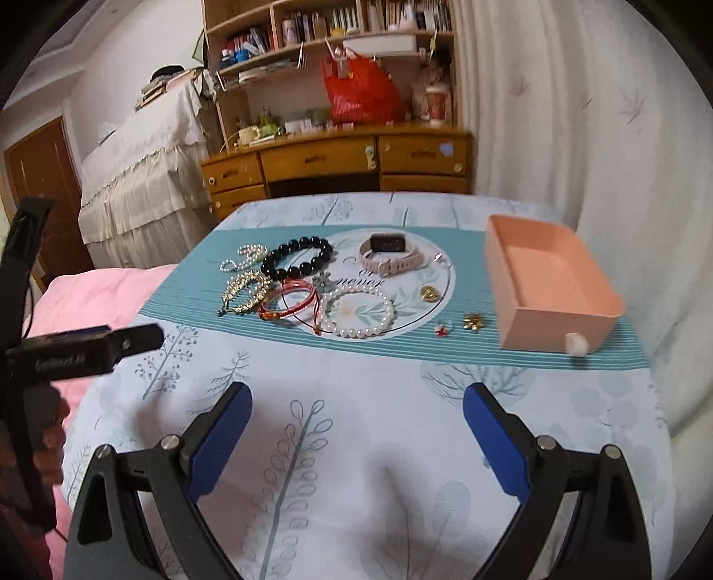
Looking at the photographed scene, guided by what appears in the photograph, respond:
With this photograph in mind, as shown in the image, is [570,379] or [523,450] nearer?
[523,450]

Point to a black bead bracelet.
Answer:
(297, 258)

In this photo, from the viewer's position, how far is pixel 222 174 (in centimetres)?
103.4

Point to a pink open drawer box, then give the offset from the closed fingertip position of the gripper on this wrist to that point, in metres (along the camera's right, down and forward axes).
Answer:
(553, 330), offset (0.160, -0.017, 0.053)

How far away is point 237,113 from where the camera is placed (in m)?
1.14

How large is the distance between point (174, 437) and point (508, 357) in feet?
0.77

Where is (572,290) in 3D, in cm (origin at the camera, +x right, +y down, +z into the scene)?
(25.2, -1.9, 24.7)

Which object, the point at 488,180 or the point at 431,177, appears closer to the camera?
the point at 488,180

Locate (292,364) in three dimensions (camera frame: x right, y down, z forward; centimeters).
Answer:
(-5.7, 5.0, 22.8)

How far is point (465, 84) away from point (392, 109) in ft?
1.12

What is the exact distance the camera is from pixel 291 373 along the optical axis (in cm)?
22.1

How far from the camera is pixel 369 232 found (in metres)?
0.38

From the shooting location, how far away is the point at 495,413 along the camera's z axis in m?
0.08

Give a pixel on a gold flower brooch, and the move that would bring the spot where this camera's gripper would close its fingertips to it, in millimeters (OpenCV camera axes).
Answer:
(472, 321), offset (104, -23, 107)

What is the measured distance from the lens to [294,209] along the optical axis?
0.48m

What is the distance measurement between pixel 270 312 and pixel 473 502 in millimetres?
238

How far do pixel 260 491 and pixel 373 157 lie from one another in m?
1.03

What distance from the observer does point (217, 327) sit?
0.893 ft

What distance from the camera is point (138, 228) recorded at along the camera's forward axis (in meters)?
1.17

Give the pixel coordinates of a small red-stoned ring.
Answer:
(443, 328)

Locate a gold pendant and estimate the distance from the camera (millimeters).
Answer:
(428, 292), 269 millimeters

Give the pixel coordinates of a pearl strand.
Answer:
[243,258]

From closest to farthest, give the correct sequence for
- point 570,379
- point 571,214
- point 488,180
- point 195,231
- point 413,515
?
point 413,515, point 570,379, point 571,214, point 488,180, point 195,231
